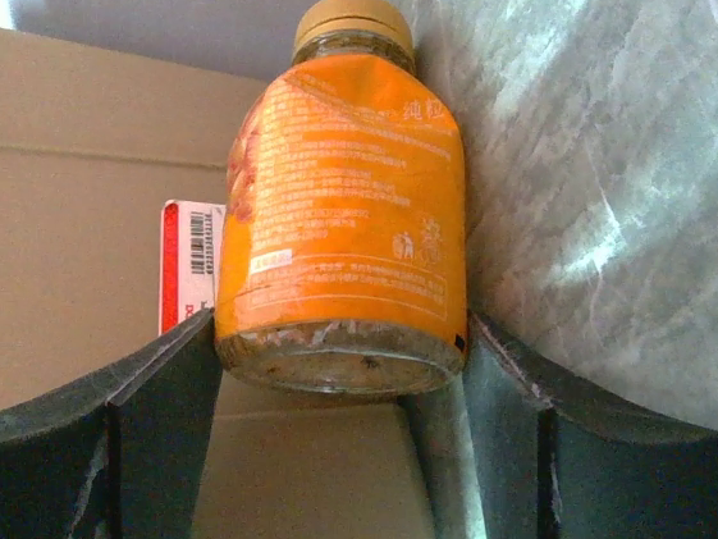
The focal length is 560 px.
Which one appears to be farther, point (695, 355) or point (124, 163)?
point (124, 163)

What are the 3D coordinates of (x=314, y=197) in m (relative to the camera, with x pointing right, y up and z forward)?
(-0.010, 0.016, 0.127)

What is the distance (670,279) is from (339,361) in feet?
0.229

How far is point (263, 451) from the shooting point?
5.88 inches

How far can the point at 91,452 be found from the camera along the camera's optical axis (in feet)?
0.228

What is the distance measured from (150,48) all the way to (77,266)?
0.530ft

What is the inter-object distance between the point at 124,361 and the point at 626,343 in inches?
3.80

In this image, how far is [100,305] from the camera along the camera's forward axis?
0.514 ft

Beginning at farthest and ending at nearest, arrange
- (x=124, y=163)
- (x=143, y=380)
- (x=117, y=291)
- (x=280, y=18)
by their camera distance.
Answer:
(x=280, y=18)
(x=124, y=163)
(x=117, y=291)
(x=143, y=380)

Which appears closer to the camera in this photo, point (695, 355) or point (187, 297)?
point (695, 355)

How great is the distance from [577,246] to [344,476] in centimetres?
8.7

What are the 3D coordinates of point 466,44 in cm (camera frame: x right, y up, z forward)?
(3.2, 6.7, 16.1)

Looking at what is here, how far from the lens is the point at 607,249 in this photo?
0.114m

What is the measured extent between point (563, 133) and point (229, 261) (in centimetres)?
8.4

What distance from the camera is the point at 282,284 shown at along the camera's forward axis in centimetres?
12.1

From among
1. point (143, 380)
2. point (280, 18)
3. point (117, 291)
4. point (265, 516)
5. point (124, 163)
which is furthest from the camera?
point (280, 18)

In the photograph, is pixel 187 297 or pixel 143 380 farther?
pixel 187 297

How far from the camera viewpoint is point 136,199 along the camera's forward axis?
179 millimetres

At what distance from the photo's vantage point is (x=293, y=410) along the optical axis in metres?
0.160

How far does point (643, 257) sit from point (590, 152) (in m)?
0.026

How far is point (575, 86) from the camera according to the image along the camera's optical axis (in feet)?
0.400

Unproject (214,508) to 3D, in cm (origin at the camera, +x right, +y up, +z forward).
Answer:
(-3.5, -5.8, 13.6)

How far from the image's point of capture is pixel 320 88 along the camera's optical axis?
0.460 ft
